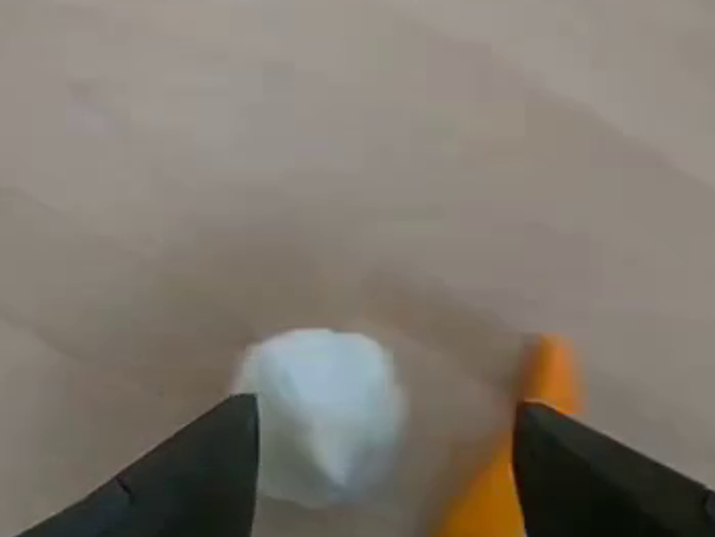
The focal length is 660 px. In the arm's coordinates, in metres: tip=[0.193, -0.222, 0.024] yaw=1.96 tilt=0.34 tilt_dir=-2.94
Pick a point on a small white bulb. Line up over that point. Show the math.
Small white bulb: pixel (326, 410)
Where the gripper would land: (381, 402)
Offset right in the image ~ -0.011 m
Offset up in the image ~ -0.001 m
Image right, in the arm's axes = (cos(yaw), sin(yaw)) = (cos(1.96), sin(1.96)) = (-0.379, 0.925)
Image up, in the arm's axes = (-sin(yaw), cos(yaw)) = (-0.925, -0.379)
Move = offset right * image right + offset up * image up = -0.011 * (-0.379, 0.925) + (-0.001) * (-0.925, -0.379) = (0.005, -0.010) m
New position = tip + move = (0.193, -0.222) + (0.005, -0.010) = (0.198, -0.232) m
Distance to move = sqrt(0.005**2 + (-0.010)**2) = 0.011 m
Lined up before moving (within 0.02 m)? 0.011 < 0.02, so yes
